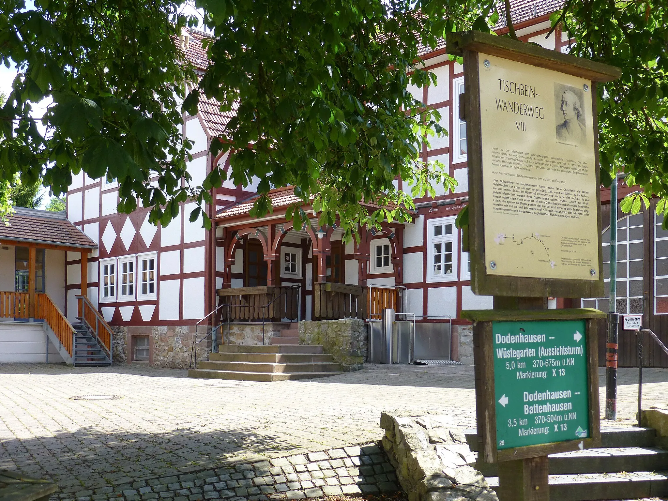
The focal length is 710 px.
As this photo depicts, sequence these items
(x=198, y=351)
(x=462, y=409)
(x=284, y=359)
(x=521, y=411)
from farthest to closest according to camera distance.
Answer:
(x=198, y=351) → (x=284, y=359) → (x=462, y=409) → (x=521, y=411)

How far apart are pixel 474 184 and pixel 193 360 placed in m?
16.3

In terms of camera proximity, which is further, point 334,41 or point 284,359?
point 284,359

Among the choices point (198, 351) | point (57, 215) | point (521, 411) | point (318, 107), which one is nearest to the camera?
point (521, 411)

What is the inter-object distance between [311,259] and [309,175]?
45.4 feet

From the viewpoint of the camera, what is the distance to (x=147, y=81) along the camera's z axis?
245 inches

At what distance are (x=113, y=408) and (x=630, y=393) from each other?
263 inches

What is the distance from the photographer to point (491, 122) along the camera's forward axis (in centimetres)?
291

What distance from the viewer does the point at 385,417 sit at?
5.80m

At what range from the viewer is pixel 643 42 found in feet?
17.5

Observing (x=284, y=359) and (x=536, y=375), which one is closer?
(x=536, y=375)

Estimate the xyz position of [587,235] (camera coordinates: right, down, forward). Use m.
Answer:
(1.13, -0.07, 3.14)

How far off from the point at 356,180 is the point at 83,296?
1730 cm

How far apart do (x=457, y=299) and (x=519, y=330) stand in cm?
1231

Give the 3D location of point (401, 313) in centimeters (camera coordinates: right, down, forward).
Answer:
(146, 137, 1529)

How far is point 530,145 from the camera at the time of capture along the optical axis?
3002mm

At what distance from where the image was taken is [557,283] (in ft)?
9.99

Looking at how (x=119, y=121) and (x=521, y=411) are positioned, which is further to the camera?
(x=119, y=121)

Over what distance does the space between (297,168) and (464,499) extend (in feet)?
8.28

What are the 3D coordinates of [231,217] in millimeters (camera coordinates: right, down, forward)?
(-2483, -796, 17141)

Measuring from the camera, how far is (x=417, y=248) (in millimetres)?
15922

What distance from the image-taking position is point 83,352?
19.8 metres

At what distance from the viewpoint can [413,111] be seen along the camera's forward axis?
23.5ft
